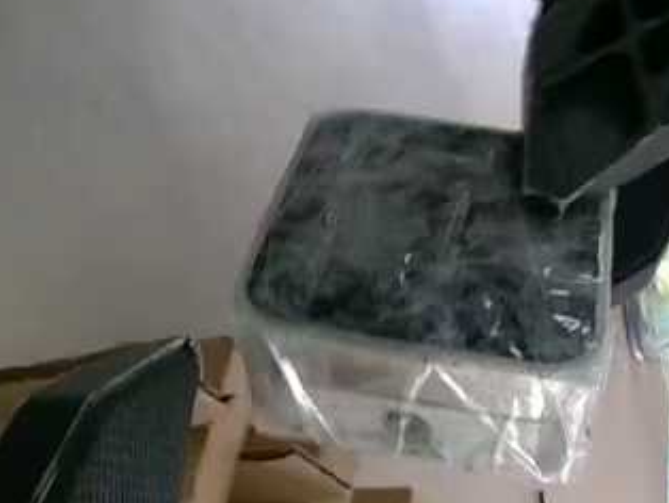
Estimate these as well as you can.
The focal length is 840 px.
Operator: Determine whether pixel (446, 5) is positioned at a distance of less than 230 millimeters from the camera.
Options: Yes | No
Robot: No
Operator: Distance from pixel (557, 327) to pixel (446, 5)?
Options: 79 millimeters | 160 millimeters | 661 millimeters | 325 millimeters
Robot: 325 millimeters
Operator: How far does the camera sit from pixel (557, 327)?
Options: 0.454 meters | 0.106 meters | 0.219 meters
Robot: 0.106 meters
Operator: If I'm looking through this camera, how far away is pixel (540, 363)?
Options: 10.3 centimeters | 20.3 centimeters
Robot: 10.3 centimeters
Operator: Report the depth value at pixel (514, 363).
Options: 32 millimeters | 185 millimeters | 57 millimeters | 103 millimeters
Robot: 103 millimeters
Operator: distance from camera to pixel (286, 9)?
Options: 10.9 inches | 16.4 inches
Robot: 10.9 inches
